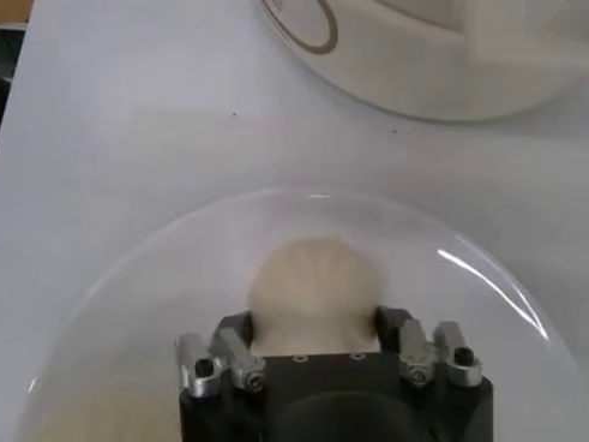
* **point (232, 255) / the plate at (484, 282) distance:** 154 millimeters.
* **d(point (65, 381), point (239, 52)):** 239 millimeters.
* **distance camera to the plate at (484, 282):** 239 millimeters.
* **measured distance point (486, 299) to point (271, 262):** 133 millimeters.
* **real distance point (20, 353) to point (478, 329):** 277 millimeters.
